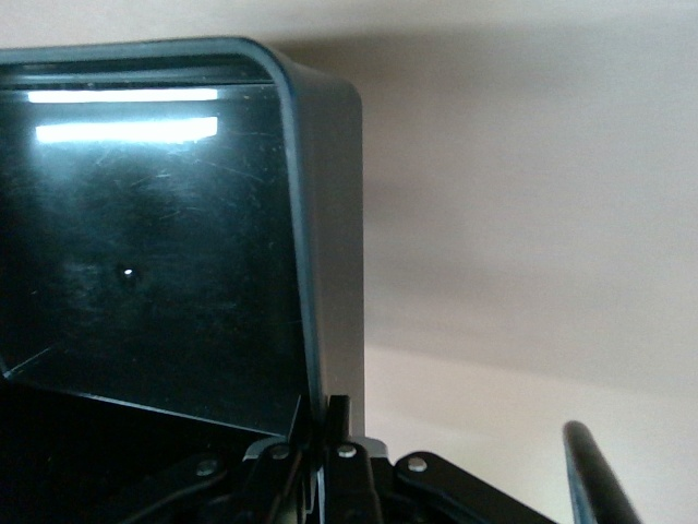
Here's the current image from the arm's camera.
Give me the range from the camera to the spot at pixel 84,435.

28.2 cm

In this picture, how far from the camera is the spot at pixel 551,354?

34.9 cm

how far away is the spot at pixel 64,503 from the spot at pixel 527,260

33.7 cm

The spot at pixel 428,288 is how far from the camera?

35.6 cm

Of the spot at pixel 165,491 and the spot at pixel 527,260, which lies nearer to the camera?

the spot at pixel 165,491

does the spot at pixel 64,503 sit further than 20 cm away from the lens

yep

